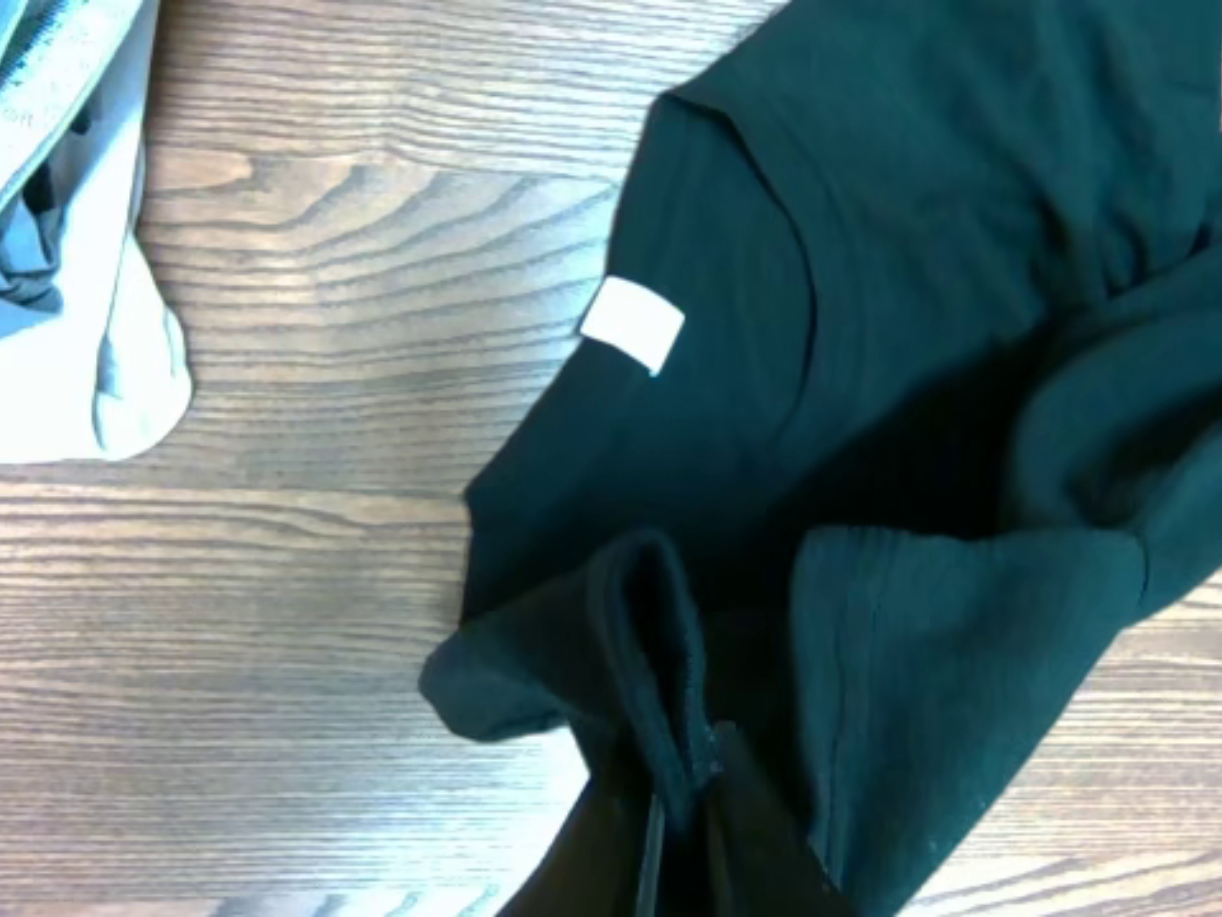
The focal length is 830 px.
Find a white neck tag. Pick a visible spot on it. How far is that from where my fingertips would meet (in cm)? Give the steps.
Where the fingertips would meet: at (679, 753), depth: about 9.5 cm
White neck tag: at (630, 319), depth: about 31.8 cm
Ahead = object depth - fingertip depth = 31.8 - 9.5 = 22.3 cm
Right of the fingertips: about -2.1 cm
Down from the fingertips: about -8.8 cm
Distance = sqrt(ahead^2 + right^2 + down^2) = sqrt(22.3^2 + (-2.1)^2 + (-8.8)^2) = 24.1 cm
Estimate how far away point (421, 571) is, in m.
0.320
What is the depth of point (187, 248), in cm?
29.7
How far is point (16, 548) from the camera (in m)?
0.298
